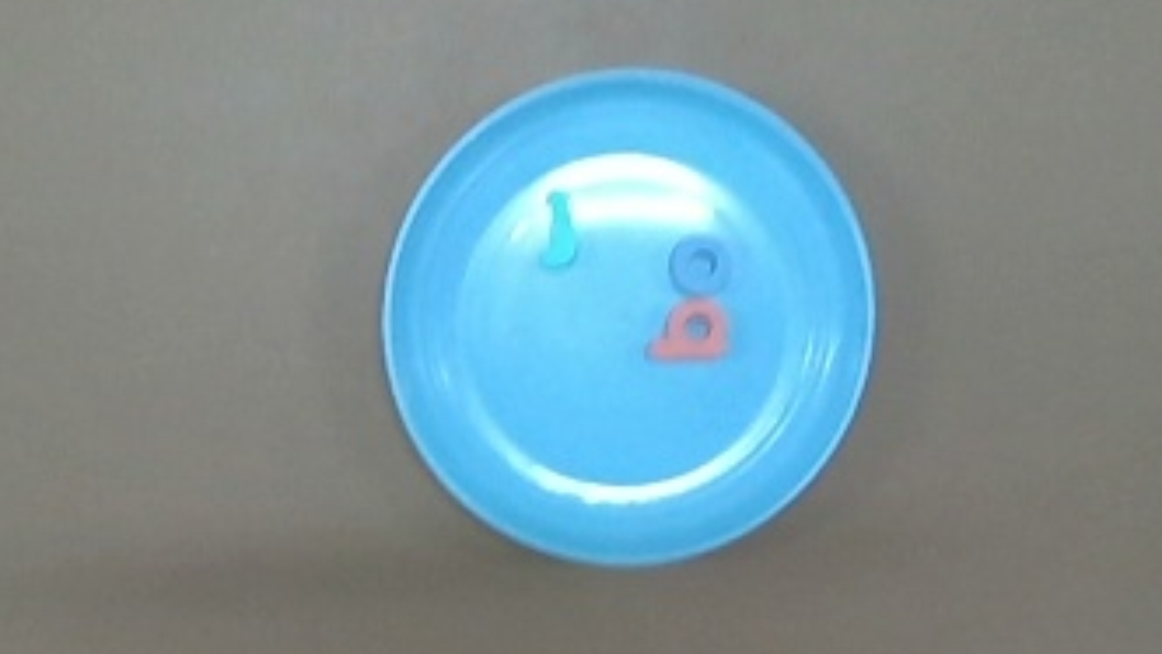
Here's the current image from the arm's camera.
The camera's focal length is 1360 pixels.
### How wide is the blue plate near (516, 438), so I know how far to open the claw? Give it in metres. Number only.
0.199

### If I'm looking through this camera, how far away is the blue plate near (516, 438)? Give it in metres. Number only.
0.570

